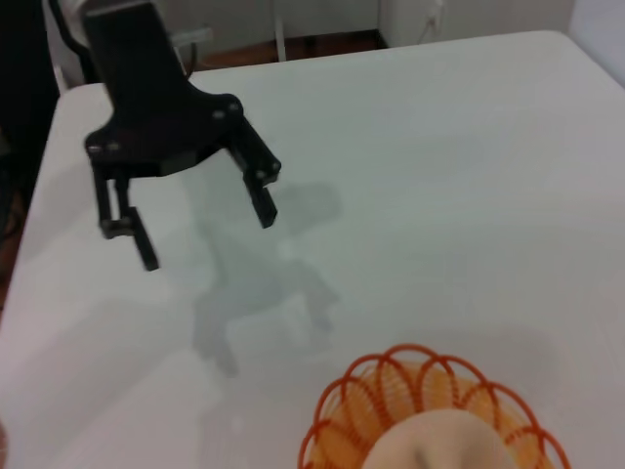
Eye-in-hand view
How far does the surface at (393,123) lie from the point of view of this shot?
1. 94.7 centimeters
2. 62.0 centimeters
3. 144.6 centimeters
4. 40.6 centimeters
2
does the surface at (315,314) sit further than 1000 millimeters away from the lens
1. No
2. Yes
1
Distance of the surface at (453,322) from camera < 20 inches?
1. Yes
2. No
1
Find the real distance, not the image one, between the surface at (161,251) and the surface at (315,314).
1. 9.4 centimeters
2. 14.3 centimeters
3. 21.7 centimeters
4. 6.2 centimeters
2
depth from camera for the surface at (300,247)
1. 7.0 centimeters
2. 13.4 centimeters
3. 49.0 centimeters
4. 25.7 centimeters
3
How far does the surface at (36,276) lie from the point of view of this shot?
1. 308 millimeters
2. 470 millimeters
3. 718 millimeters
2
